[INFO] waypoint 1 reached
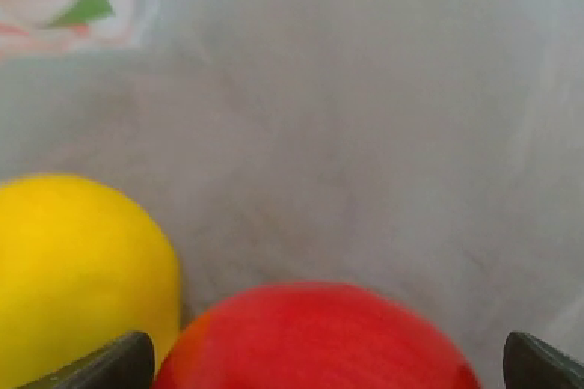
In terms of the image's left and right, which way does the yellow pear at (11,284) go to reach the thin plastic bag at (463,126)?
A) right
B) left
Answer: A) right
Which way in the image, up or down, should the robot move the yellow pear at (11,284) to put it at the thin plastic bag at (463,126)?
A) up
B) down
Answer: A) up
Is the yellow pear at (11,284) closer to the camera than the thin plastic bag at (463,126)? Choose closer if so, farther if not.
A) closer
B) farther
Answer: A) closer
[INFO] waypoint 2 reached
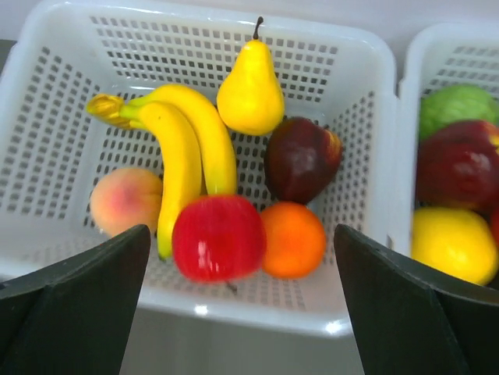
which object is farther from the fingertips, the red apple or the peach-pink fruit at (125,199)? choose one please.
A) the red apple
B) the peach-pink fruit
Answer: B) the peach-pink fruit
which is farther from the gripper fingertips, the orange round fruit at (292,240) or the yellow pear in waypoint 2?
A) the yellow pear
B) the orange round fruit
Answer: A) the yellow pear
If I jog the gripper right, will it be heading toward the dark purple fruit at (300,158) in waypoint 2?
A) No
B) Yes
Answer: B) Yes
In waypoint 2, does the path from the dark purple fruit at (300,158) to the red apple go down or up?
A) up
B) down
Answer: B) down
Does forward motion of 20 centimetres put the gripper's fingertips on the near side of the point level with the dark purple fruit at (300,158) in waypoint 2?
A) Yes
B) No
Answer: B) No
